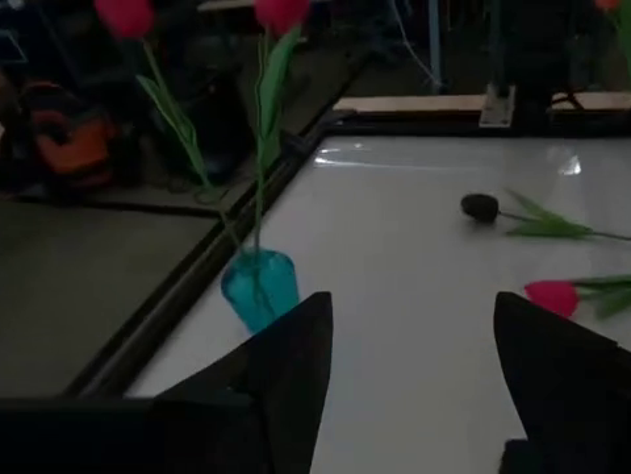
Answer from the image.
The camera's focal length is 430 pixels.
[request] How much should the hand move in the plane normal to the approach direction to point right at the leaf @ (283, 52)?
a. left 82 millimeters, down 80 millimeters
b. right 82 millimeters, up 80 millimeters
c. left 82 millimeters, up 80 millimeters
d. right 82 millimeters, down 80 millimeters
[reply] c
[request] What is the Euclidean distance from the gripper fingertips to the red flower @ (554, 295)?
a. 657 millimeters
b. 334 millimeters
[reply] b
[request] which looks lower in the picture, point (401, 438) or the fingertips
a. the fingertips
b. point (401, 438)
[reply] b
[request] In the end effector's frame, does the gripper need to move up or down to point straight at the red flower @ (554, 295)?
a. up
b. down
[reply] b
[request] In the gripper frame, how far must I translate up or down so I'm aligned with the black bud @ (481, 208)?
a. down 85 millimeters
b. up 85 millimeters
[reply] a
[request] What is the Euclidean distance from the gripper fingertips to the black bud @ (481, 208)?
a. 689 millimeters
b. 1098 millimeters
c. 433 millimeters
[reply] c
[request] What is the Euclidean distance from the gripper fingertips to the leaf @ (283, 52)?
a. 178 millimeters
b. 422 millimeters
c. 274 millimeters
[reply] c
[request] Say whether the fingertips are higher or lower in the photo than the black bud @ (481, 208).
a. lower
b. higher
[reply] a
